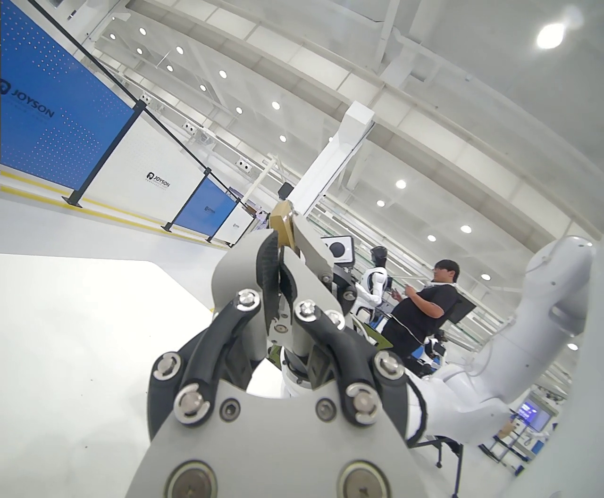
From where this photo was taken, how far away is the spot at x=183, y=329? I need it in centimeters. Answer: 49.7
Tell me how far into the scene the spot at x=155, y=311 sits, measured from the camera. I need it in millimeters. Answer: 484
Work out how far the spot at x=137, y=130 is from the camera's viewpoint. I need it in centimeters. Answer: 217.0
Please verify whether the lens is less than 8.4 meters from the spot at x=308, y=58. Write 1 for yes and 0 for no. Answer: 1
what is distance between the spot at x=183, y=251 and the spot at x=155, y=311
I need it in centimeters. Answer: 284.1
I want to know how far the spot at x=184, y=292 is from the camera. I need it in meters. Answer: 0.656
